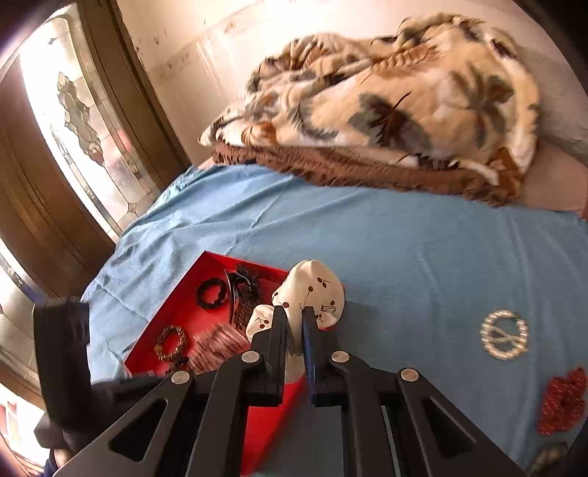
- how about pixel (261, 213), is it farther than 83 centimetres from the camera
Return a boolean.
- false
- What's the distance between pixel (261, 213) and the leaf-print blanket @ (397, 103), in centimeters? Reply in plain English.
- Around 33.3 centimetres.
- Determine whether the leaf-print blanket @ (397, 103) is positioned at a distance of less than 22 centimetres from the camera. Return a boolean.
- false
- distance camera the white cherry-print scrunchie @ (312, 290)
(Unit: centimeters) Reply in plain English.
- About 13.1 centimetres.
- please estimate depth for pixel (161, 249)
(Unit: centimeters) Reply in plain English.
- About 45.5 centimetres.
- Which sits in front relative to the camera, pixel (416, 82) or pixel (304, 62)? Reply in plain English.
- Pretty sure it's pixel (416, 82).
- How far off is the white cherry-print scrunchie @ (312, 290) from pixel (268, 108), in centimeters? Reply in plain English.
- About 52.1 centimetres.
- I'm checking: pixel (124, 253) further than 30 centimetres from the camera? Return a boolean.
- true
